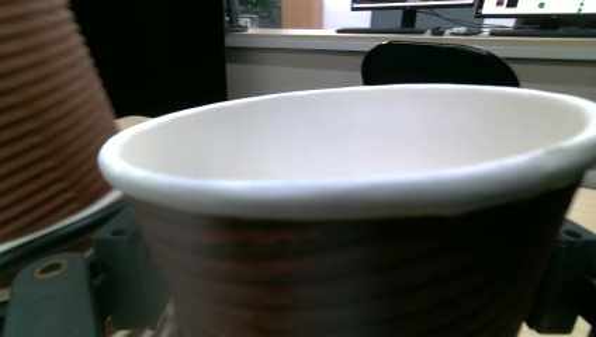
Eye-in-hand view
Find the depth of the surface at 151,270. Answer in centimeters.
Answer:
7.6 cm
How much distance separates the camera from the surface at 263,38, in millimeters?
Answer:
1569 mm
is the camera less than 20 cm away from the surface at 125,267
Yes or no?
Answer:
yes
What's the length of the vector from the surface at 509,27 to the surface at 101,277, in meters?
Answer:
1.831 m
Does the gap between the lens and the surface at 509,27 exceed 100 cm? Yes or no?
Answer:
yes
